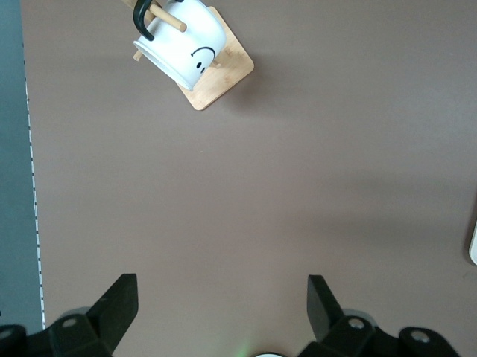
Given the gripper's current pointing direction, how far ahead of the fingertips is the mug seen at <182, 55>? 20.2 cm more.
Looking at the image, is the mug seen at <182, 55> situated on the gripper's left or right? That's left.
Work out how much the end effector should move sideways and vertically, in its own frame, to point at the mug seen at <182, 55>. It's 6.0 cm to the left and 19.8 cm up.
